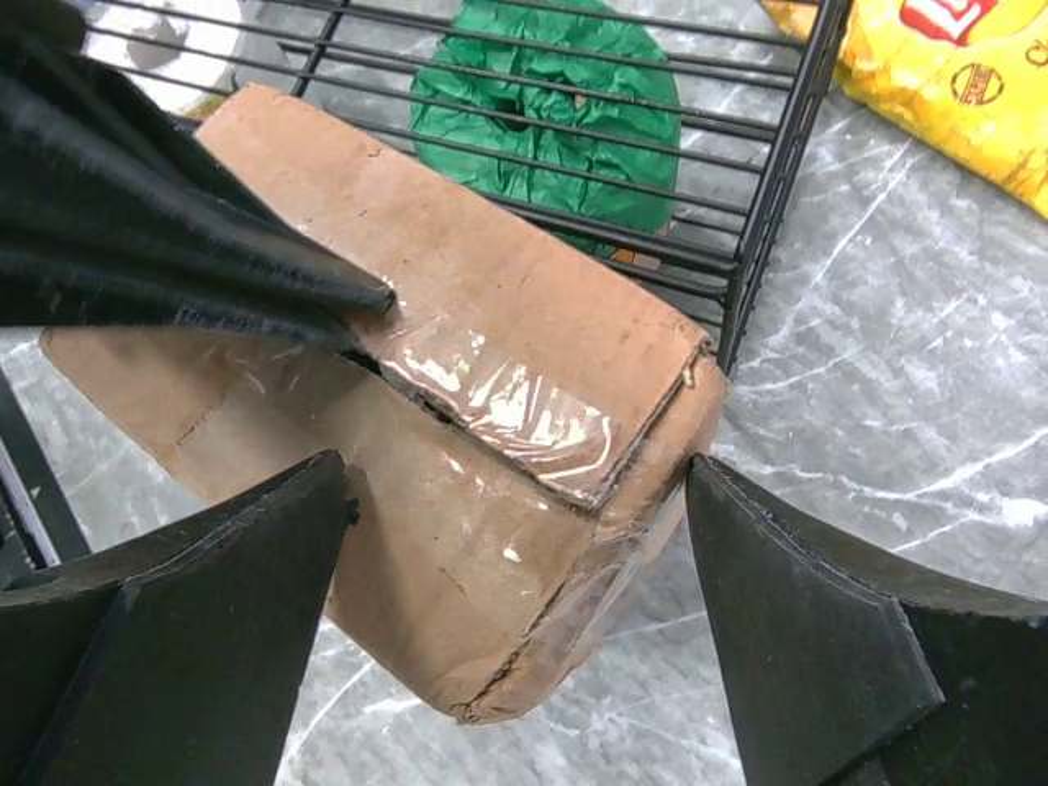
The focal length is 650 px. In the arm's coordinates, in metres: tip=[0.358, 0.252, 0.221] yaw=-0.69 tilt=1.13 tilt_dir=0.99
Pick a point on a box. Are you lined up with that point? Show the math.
Box: pixel (541, 405)
Going straight down, the gripper lands at: (513, 469)
Error right in the image ~ 0.009 m
Error up in the image ~ 0.011 m
Image right, in the arm's axes = (cos(yaw), sin(yaw)) = (cos(-0.69), sin(-0.69)) = (0.771, -0.637)
Image up, in the arm's axes = (-sin(yaw), cos(yaw)) = (0.637, 0.771)
Move = error right * image right + error up * image up = 0.009 * (0.771, -0.637) + 0.011 * (0.637, 0.771) = (0.014, 0.003) m
Goal = tip + move = (0.358, 0.252) + (0.014, 0.003) = (0.372, 0.255) m
Distance to move = sqrt(0.014**2 + 0.003**2) = 0.014 m
Lined up (within 0.02 m)? 0.014 < 0.02, so yes
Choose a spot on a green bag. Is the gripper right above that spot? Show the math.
Green bag: pixel (577, 195)
Going straight down, the gripper lands at: (513, 469)
Error right in the image ~ 0.001 m
Error up in the image ~ 0.119 m
Image right, in the arm's axes = (cos(yaw), sin(yaw)) = (cos(-0.69), sin(-0.69)) = (0.771, -0.637)
Image up, in the arm's axes = (-sin(yaw), cos(yaw)) = (0.637, 0.771)
Move = error right * image right + error up * image up = 0.001 * (0.771, -0.637) + 0.119 * (0.637, 0.771) = (0.077, 0.091) m
Goal = tip + move = (0.358, 0.252) + (0.077, 0.091) = (0.435, 0.343) m
Distance to move = sqrt(0.077**2 + 0.091**2) = 0.119 m
Lined up (within 0.02 m)? 0.119 >= 0.02, so no
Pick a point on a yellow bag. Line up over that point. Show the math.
Yellow bag: pixel (955, 69)
Going straight down, the gripper lands at: (513, 469)
Error right in the image ~ 0.186 m
Error up in the image ~ 0.227 m
Image right, in the arm's axes = (cos(yaw), sin(yaw)) = (cos(-0.69), sin(-0.69)) = (0.771, -0.637)
Image up, in the arm's axes = (-sin(yaw), cos(yaw)) = (0.637, 0.771)
Move = error right * image right + error up * image up = 0.186 * (0.771, -0.637) + 0.227 * (0.637, 0.771) = (0.288, 0.057) m
Goal = tip + move = (0.358, 0.252) + (0.288, 0.057) = (0.646, 0.309) m
Distance to move = sqrt(0.288**2 + 0.057**2) = 0.294 m
Lined up to begin with (within 0.02 m)? 0.294 >= 0.02, so no
